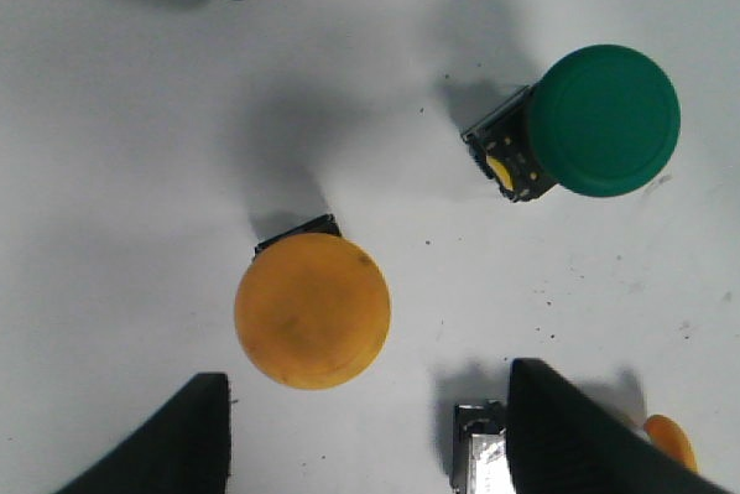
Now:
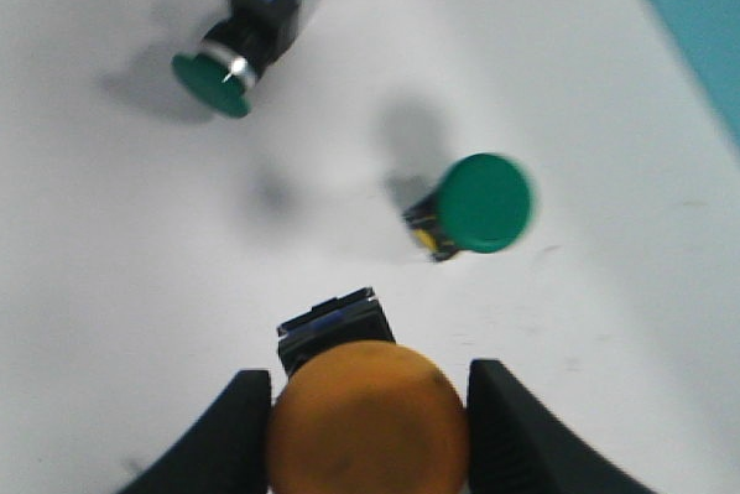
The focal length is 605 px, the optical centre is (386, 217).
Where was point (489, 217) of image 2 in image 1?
[605, 138]
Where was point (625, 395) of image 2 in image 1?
out of view
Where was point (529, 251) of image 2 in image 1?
hidden
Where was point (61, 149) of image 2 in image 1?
[9, 43]
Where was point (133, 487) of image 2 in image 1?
on the gripper
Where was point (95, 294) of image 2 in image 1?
[65, 235]
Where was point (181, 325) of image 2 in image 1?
[175, 276]
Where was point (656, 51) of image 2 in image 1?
out of view
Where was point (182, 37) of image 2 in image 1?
out of view
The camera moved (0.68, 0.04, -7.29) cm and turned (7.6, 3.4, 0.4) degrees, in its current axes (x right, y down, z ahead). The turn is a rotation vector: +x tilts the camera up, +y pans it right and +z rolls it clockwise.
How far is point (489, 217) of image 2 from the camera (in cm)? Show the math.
In image 1: (605, 138)
Lens distortion: small
Without the rotation = (605, 138) rotated by (-7.6, -3.4, -0.4) degrees = (563, 218)
Parallax in x = 563 - 489 = 74 px
Pixels from centre = 563 - 386 = 177 px
Depth = (focal length * move right - pixels from centre * move ahead) / parallax = (605 * 0.68 - 177 * (-7.29)) / 74 = (411.4 - (-1290.33)) / 74 = 1701.73 / 74 = 23.0 cm
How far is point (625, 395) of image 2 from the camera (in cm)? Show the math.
In image 1: out of view, so can't triangulate
Depth: about 31.0 cm
